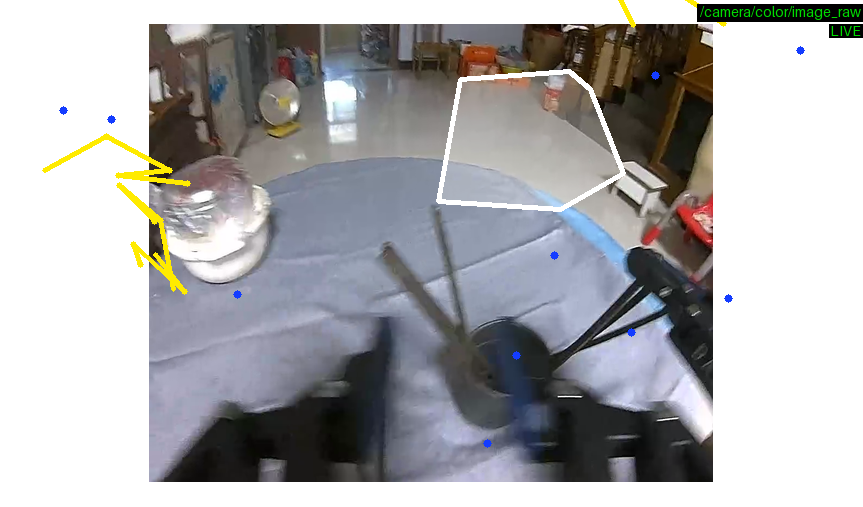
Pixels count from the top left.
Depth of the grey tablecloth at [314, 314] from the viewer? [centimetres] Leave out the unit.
41
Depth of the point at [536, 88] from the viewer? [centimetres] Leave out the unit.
378
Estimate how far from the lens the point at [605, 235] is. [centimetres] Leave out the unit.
56
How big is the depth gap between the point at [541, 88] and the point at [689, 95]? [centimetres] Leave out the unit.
234
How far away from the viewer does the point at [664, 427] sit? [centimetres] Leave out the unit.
6
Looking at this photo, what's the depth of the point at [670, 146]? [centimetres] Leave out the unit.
177
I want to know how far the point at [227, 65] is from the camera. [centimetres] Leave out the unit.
168
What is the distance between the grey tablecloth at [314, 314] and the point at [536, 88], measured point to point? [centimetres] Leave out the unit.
429
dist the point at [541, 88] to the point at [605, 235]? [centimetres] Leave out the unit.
401
